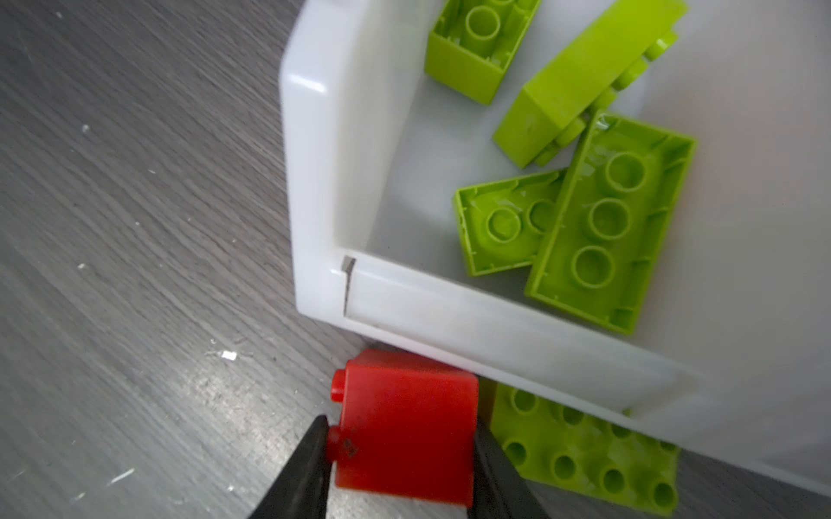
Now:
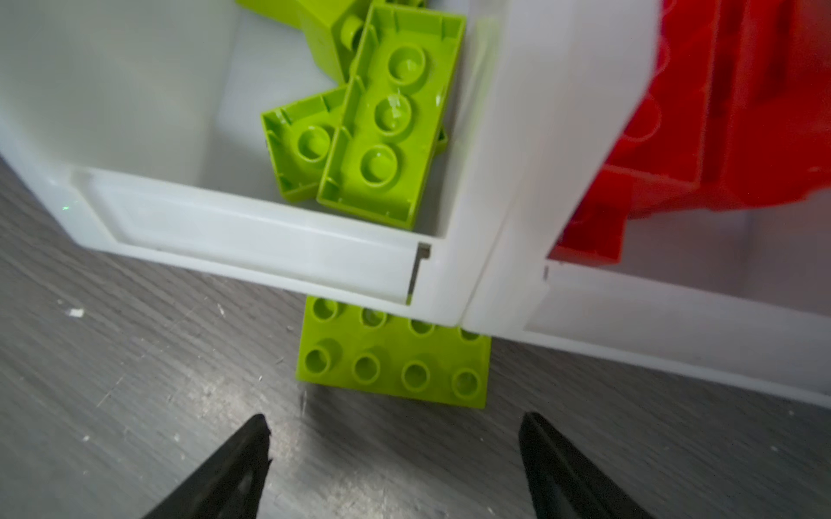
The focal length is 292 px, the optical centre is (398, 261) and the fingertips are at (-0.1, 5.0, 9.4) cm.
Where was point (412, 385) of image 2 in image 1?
[608, 489]
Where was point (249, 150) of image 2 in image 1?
[419, 214]
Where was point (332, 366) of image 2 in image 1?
[532, 460]
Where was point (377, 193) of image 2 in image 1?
[590, 294]
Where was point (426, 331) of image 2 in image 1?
[625, 437]
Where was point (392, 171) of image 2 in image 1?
[606, 274]
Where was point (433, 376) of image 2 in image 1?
[630, 483]
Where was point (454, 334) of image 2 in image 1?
[653, 444]
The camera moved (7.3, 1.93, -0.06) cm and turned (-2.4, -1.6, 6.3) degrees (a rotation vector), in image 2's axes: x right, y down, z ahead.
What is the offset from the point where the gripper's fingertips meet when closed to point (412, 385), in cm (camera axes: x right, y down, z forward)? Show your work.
Same point in image 1: (608, 489)
Lens distortion: small
Without the rotation = (608, 489) rotated by (2.4, 1.6, -6.3) degrees = (637, 450)
Shift in x = 637 - 412 = 225 px
Pixels from centre = 637 - 398 = 239 px
Depth = (focal length · move right - pixels from centre · move ahead) / shift = (292 · 7.3 - 239 · (-0.06)) / 225 = (2131.6 - (-14.34)) / 225 = 2145.94 / 225 = 9.5 cm
Right of the camera ≈ 0.5 cm
Down from the camera ≈ 3.8 cm
From the fingertips = (right, down, depth) - fingertips = (0.5, 3.8, 9.5) - (-0.1, 5.0, 9.4) = (0.6, -1.2, 0.1) cm
Would the fingertips close on that exact spot? maybe
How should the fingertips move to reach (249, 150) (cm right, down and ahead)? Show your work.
Same point in image 1: (419, 214)
Lens distortion: small
Without the rotation = (419, 214) rotated by (2.4, 1.6, -6.3) degrees = (421, 199)
Shift in x = 421 - 249 = 172 px
Pixels from centre = 421 - 398 = 23 px
Depth = (focal length · move right - pixels from centre · move ahead) / shift = (292 · 7.3 - 23 · (-0.06)) / 172 = (2131.6 - (-1.38)) / 172 = 2132.98 / 172 = 12.4 cm
Right of the camera ≈ -6.3 cm
Down from the camera ≈ -4.4 cm
From the fingertips = (right, down, depth) - fingertips = (-6.3, -4.4, 12.4) - (-0.1, 5.0, 9.4) = (-6.2, -9.4, 3.0) cm
Would the fingertips close on that exact spot? no
